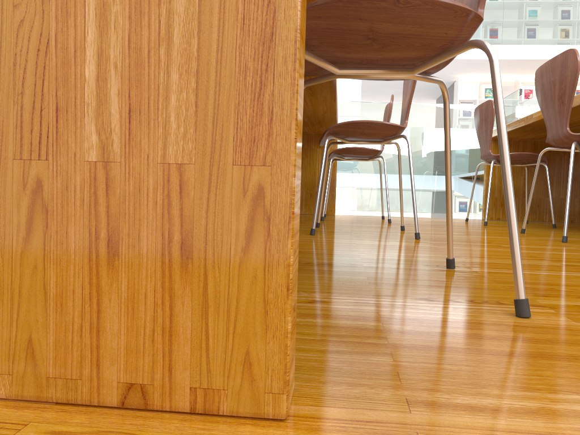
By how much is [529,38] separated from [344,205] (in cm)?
614

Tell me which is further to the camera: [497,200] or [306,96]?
[497,200]

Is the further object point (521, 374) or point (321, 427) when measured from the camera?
point (521, 374)

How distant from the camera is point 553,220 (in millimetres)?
2710

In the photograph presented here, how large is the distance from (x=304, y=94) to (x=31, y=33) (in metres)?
1.83

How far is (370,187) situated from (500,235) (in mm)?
1567

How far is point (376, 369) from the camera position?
419 millimetres

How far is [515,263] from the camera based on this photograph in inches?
24.7

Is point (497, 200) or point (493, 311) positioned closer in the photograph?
point (493, 311)

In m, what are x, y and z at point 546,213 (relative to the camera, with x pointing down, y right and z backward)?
(-0.03, 1.76, -3.45)

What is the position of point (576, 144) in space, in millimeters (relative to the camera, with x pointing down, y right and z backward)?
(-267, 1043, -1830)

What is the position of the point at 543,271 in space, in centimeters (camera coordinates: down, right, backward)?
(11, 52, -104)

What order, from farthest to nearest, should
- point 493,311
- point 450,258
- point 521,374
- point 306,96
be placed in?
point 306,96 → point 450,258 → point 493,311 → point 521,374

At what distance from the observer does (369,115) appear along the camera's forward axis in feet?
11.6

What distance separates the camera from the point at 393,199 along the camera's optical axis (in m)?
3.55

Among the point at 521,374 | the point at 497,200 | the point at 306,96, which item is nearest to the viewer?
the point at 521,374

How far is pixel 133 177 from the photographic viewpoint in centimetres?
32

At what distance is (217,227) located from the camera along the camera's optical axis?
1.04ft

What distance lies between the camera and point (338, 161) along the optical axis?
3.55m

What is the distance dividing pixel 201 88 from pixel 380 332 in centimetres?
34

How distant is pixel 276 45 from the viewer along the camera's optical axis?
1.01 feet

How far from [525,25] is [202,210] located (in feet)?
29.5

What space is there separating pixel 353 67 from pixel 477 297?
0.41 meters
